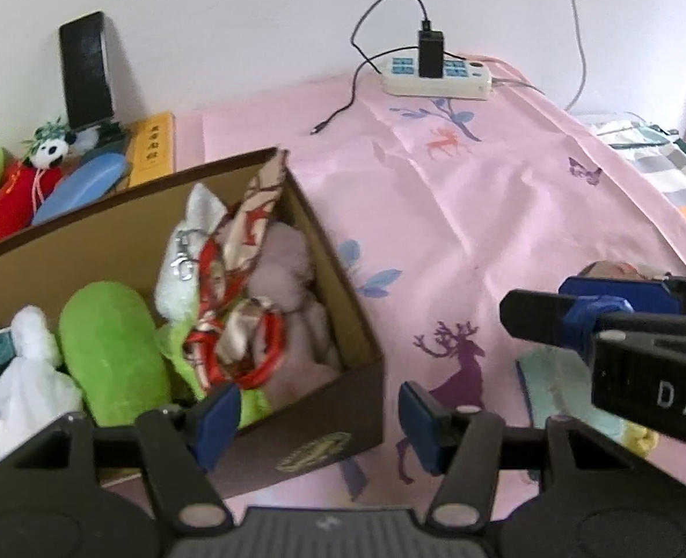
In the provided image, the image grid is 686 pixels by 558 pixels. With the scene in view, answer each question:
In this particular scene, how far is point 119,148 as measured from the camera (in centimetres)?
52.6

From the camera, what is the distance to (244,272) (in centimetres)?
26.6

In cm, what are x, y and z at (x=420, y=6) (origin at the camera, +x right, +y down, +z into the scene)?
(13.0, -44.9, 60.2)

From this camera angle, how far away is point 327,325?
251 millimetres

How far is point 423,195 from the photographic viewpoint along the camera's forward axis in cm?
43.7

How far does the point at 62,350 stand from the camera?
0.852 feet

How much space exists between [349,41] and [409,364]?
21.18 inches

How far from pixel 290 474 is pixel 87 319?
0.173 meters

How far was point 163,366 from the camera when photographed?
0.275 m

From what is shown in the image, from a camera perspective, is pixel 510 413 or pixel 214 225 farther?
pixel 214 225

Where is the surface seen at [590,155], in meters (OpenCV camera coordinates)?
(0.327, -0.163, 0.486)

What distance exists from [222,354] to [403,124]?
0.422 metres

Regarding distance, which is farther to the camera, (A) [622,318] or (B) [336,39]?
(B) [336,39]

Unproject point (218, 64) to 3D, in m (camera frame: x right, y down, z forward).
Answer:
(-0.186, -0.325, 0.574)

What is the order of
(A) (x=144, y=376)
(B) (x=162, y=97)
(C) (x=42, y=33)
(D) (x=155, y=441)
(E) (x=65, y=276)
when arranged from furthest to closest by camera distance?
(B) (x=162, y=97), (C) (x=42, y=33), (E) (x=65, y=276), (A) (x=144, y=376), (D) (x=155, y=441)

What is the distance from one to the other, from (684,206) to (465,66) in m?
0.446

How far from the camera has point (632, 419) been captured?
0.082 meters

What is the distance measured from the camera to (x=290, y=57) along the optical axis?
0.605 meters

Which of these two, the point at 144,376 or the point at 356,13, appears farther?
the point at 356,13

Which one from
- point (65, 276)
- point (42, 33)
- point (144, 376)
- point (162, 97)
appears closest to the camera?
point (144, 376)

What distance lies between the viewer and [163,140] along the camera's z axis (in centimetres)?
53.6

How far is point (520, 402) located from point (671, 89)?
4.039ft

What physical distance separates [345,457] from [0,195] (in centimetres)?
53.5
